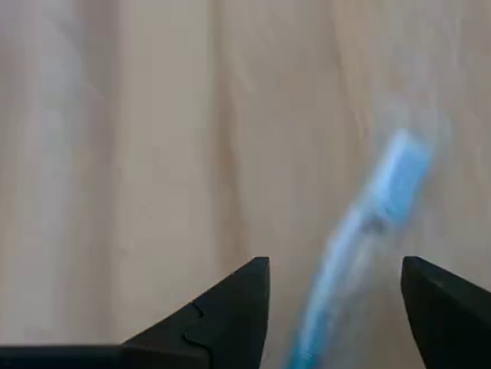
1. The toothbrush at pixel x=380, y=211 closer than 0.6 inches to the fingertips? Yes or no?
No
